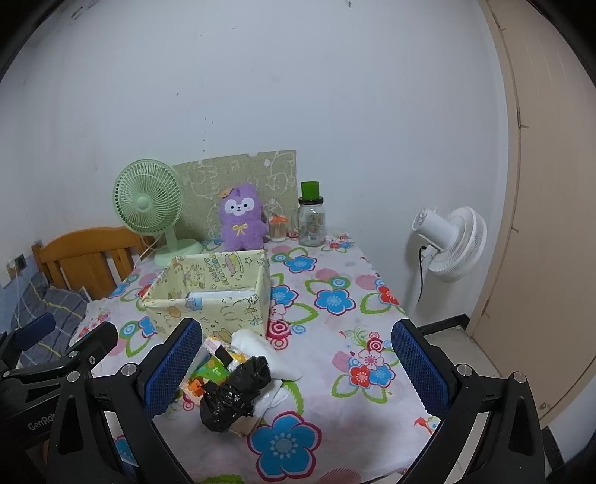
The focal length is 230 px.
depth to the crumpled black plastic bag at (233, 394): 8.6 inches.
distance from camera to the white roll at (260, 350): 10.9 inches.
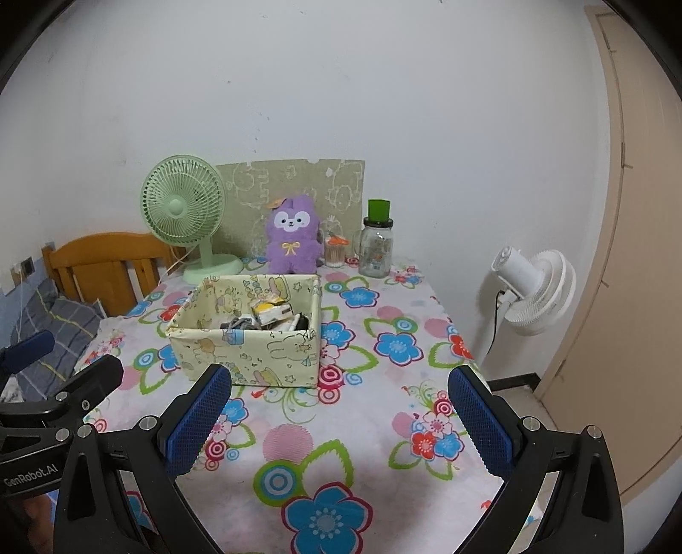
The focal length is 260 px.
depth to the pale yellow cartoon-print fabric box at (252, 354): 11.8 inches.
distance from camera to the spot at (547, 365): 43.2 inches.
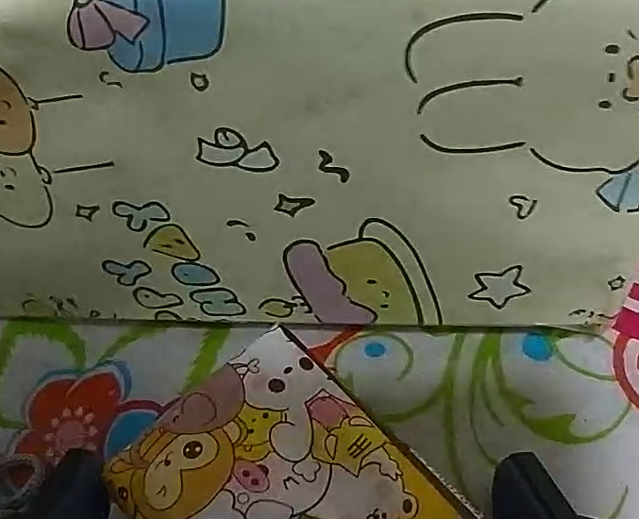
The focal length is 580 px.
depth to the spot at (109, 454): 5.2 inches.
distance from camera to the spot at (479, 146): 3.9 inches.
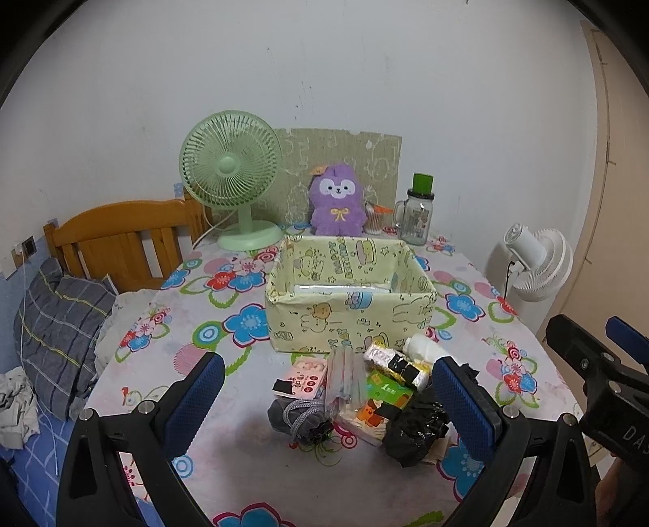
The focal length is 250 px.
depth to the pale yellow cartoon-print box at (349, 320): 11.3 inches.
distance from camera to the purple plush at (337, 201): 23.5 inches.
